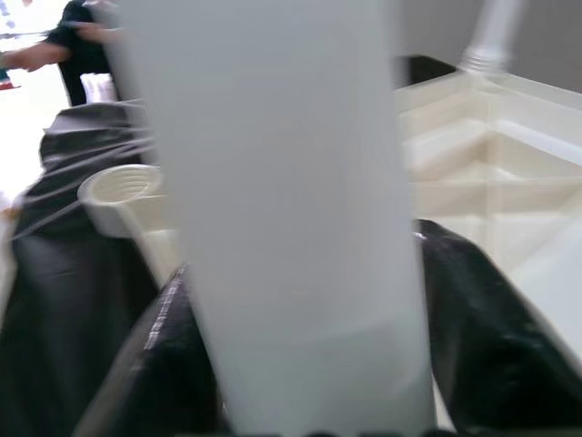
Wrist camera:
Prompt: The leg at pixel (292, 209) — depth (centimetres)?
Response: 5.4 centimetres.

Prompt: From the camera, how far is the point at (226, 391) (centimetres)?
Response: 6.4 centimetres.

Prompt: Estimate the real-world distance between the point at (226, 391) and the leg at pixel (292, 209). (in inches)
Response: 1.4 inches.

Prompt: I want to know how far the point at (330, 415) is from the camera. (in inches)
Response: 2.4 inches.

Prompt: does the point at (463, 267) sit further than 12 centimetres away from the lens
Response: No.

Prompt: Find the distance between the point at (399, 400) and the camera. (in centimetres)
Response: 6.2 centimetres.

